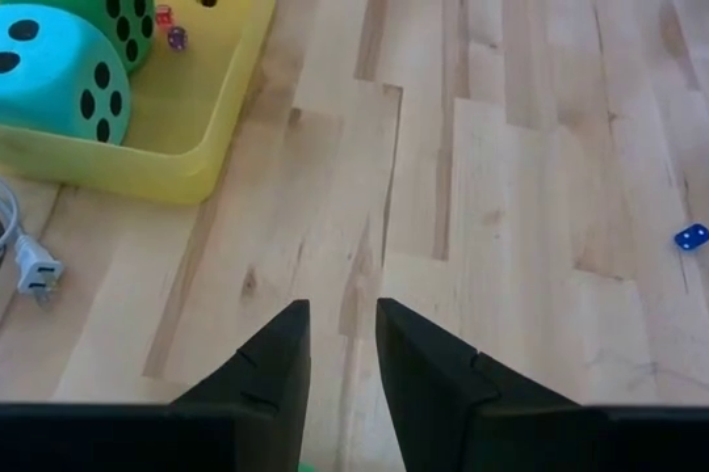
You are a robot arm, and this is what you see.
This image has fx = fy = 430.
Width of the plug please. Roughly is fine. A gripper closing on the plug needs an opening of about 0.03 meters.
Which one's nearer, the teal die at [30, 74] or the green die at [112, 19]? When the teal die at [30, 74] and the green die at [112, 19] are compared by distance to the camera, the closer is the teal die.
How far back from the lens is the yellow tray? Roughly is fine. The z-distance from the camera to the yellow tray is 0.25 meters.
